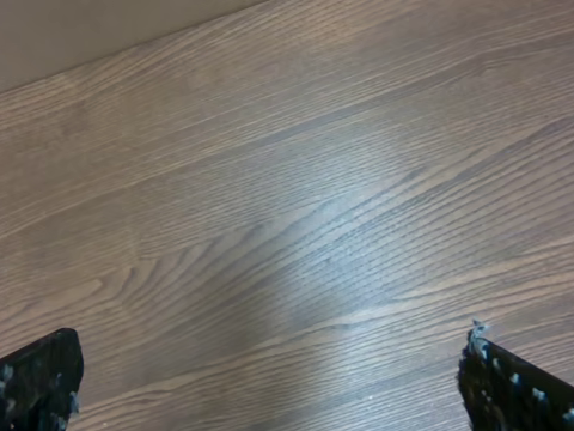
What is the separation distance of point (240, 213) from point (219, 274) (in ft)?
0.23

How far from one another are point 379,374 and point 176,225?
266 millimetres

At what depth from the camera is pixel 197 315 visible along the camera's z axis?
1.351ft

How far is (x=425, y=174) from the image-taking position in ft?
1.41

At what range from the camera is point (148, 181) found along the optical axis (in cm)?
44.0

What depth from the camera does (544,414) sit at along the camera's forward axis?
6.8cm

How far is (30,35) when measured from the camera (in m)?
0.41

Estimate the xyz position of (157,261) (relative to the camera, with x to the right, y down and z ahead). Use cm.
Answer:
(-14.3, 5.1, 42.4)

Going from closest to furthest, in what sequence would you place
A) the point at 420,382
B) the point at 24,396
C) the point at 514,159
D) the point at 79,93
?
the point at 24,396 → the point at 420,382 → the point at 514,159 → the point at 79,93

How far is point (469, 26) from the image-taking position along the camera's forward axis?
0.46 meters

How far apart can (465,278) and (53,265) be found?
0.45 metres

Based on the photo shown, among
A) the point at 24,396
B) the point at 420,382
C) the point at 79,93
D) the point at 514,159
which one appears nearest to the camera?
the point at 24,396

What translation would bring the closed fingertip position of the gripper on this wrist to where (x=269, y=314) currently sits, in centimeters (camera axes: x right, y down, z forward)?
(-1.5, 7.0, 31.4)

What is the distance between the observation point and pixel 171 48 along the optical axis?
468mm

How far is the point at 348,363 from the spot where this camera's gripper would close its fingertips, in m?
0.33

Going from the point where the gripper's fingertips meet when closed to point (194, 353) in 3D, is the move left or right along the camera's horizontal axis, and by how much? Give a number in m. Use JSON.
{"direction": "left", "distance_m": 0.094}

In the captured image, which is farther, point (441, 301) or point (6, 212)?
point (6, 212)

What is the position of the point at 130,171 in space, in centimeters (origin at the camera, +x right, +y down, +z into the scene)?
(-18.0, -5.0, 44.3)

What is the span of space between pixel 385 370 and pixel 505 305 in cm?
14.0

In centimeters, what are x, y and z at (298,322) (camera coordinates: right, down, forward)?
(1.1, 11.2, 40.7)

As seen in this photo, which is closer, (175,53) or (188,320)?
(188,320)

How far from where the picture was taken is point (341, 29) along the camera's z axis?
18.27 inches

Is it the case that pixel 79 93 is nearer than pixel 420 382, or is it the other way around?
pixel 420 382

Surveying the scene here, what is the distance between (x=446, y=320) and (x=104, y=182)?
0.40 metres

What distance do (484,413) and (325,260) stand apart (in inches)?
13.03

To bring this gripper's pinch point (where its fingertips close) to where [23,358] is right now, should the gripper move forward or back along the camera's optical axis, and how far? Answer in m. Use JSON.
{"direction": "back", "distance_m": 0.022}

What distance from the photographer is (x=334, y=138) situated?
0.44m
